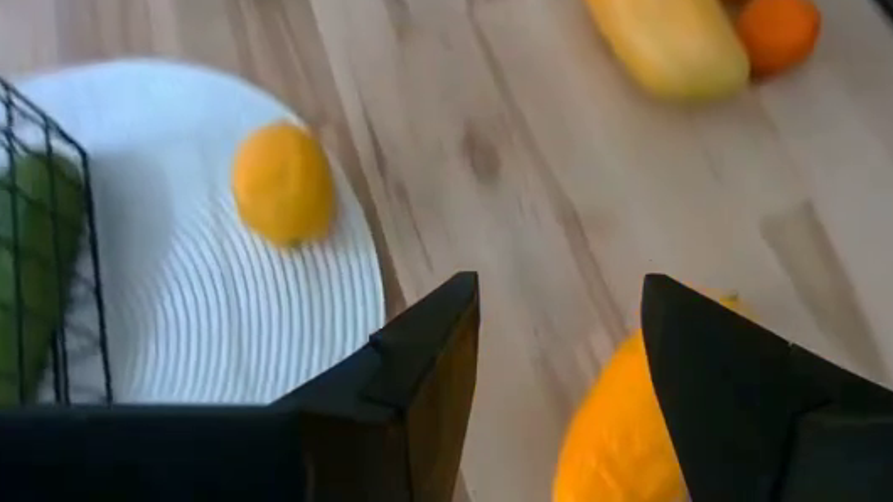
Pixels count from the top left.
Q1. If a curtain were drawn across the photo starting from the right edge, would the orange fruit located at column 777, row 24 be hidden before the centre is?
A1. yes

Q2. If rows were numbered upward starting from the bottom edge, which of the orange-yellow fruit located at column 620, row 469 or the orange fruit located at column 777, row 24 would be in a higher-numbered row?
A2. the orange fruit

Q3. With the camera's rightward direction counted as positive, is the sideways correction the gripper needs to line up with the cucumber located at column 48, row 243 negative or positive?
A3. negative

Q4. With pixel x growing to the right, is the x of the yellow fruit located at column 283, row 181 minus the x of the cucumber positive or negative?
A4. positive

Q5. From the viewpoint of someone standing in front of the camera but facing away from the lens, on which side, right or left, does the orange-yellow fruit located at column 620, row 469 sit relative to the yellow fruit located at column 283, row 181?
A5. right

Q6. Which way, right or left in the image, would the orange-yellow fruit located at column 620, row 469 be shoved if the orange fruit located at column 777, row 24 were pushed straight into it?
A6. left

